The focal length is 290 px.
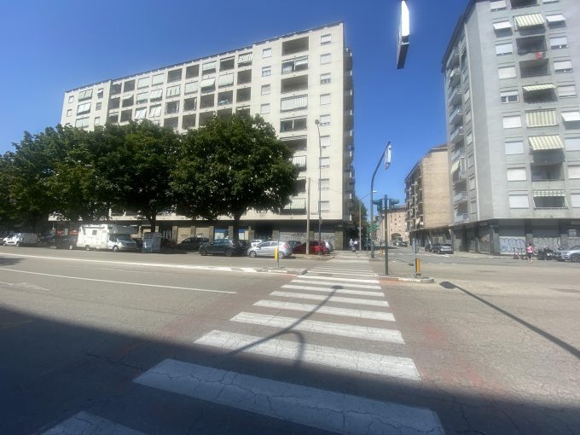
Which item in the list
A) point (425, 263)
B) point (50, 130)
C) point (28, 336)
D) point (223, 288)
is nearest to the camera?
point (28, 336)

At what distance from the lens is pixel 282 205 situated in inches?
1025

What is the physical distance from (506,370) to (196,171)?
23.2 meters

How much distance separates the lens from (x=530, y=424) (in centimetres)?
253

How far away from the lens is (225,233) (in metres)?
41.5

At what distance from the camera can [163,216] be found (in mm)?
43594

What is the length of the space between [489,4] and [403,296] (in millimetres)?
44105

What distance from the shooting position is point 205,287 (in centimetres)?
873

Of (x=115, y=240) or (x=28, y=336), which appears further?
(x=115, y=240)

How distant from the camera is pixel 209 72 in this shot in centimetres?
4369

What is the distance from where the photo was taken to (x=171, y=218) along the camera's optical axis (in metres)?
43.7

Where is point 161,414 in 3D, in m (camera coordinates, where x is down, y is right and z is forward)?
(1.77, -1.15, 2.64)

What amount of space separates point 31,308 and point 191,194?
18880mm

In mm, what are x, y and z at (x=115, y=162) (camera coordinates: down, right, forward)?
(-4916, -15586, 26266)

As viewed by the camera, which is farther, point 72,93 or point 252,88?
point 72,93

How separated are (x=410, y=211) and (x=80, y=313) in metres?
78.6

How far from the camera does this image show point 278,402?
283 cm

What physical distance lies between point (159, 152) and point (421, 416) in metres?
29.8

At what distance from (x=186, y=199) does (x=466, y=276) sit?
21.7 meters

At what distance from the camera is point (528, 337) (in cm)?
482

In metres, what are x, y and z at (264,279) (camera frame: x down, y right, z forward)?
(2.29, -0.93, 10.88)

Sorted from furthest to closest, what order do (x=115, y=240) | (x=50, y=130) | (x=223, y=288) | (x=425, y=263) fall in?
1. (x=50, y=130)
2. (x=115, y=240)
3. (x=425, y=263)
4. (x=223, y=288)

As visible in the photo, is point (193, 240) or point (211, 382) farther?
point (193, 240)
